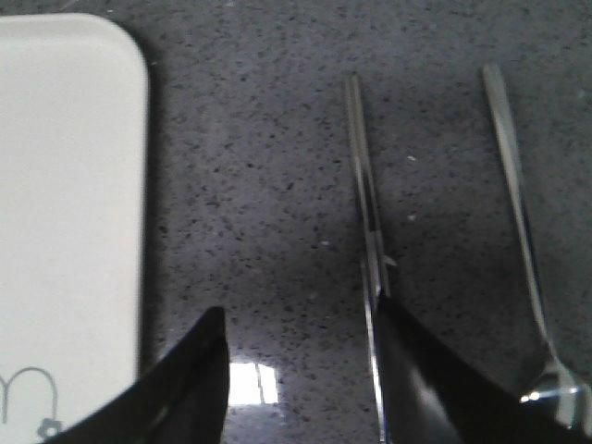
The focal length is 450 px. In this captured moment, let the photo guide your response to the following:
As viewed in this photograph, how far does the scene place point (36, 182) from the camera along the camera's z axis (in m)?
0.213

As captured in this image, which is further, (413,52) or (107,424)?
(413,52)

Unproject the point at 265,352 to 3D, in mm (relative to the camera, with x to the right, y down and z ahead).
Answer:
(-13, 64, 206)

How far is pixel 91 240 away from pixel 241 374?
92mm

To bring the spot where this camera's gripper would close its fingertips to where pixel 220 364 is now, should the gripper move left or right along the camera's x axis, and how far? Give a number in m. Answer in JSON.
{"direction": "left", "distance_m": 0.019}

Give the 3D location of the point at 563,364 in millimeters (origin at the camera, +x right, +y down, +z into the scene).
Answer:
(119, 68, 202)

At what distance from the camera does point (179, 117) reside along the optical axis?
218mm

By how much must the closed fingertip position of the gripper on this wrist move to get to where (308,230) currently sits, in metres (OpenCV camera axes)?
(0.004, -0.023, 0.095)

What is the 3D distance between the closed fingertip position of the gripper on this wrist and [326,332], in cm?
9.3

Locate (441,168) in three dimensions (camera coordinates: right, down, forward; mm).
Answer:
(70, -20, 214)

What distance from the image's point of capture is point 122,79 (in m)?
0.215

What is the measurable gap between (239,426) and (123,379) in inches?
2.17

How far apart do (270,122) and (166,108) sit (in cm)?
5.0

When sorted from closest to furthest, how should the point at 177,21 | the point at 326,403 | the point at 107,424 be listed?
1. the point at 107,424
2. the point at 326,403
3. the point at 177,21

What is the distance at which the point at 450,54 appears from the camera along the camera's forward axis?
0.722ft

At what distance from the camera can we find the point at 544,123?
216 mm

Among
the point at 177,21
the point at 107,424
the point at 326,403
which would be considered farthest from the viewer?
the point at 177,21

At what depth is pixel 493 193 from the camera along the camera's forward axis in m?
0.212

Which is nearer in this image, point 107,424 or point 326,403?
point 107,424

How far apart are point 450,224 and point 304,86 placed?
9.5cm

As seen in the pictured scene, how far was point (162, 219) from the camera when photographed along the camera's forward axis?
21.2cm

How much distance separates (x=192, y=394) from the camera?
78mm

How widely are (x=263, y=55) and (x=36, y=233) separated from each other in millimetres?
135

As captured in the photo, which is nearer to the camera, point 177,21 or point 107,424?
point 107,424

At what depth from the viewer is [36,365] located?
20.5 centimetres

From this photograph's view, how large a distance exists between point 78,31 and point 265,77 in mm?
88

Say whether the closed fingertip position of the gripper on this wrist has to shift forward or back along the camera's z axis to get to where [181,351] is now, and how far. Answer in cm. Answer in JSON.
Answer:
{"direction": "back", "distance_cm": 2.7}
